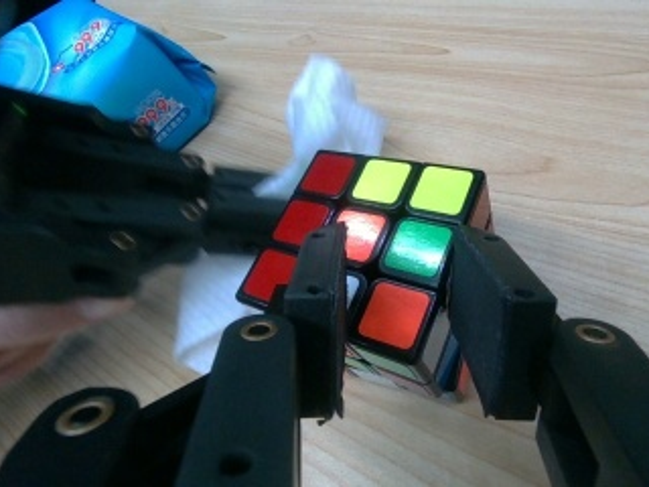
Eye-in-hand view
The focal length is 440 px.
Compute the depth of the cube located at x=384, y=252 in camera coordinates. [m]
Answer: 0.10 m.
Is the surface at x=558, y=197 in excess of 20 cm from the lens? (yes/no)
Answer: No.
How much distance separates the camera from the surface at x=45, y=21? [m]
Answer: 0.26 m.
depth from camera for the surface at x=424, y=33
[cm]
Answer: 24 cm.
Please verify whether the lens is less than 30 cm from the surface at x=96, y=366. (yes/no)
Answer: Yes.
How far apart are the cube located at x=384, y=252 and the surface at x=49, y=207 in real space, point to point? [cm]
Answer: 9 cm.
